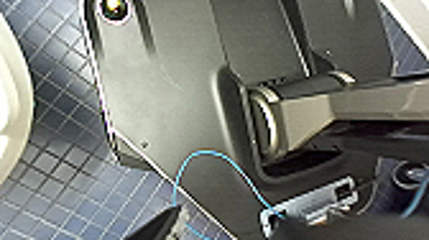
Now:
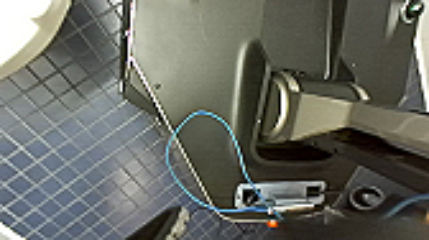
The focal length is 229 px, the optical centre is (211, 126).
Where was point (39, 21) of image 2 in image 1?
[6, 133]
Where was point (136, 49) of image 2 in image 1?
[114, 119]
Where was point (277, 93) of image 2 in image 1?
[259, 109]
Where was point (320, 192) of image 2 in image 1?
[351, 190]
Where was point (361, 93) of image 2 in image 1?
[344, 78]
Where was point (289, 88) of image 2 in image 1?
[268, 100]
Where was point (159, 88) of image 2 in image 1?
[146, 146]
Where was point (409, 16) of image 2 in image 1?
out of view
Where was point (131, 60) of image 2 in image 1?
[112, 130]
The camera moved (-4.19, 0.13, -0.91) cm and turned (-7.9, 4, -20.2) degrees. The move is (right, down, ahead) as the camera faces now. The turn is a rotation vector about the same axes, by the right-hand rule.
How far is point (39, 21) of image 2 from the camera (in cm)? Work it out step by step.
In image 1: (6, 133)
Lens distortion: small
Without the rotation = (6, 133) rotated by (7.9, -4, 20.2) degrees = (-14, 20)
Disparity in x = -14 - 39 = -53 px
Pixels from centre = -14 - 211 = -225 px
Depth = (focal length * move right - pixels from centre * move ahead) / disparity = (229 * (-4.19) - (-225) * (-0.91)) / (-53) = (-959.51 - 204.75) / (-53) = -1164.26 / (-53) = 22.0 cm
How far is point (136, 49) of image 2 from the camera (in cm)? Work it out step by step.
In image 1: (114, 119)
Lens distortion: small
Without the rotation = (114, 119) rotated by (7.9, -4, 20.2) degrees = (107, 49)
Disparity in x = 107 - 136 = -29 px
Pixels from centre = 107 - 211 = -104 px
Depth = (focal length * move right - pixels from centre * move ahead) / disparity = (229 * (-4.19) - (-104) * (-0.91)) / (-29) = (-959.51 - 94.64) / (-29) = -1054.15 / (-29) = 36.4 cm
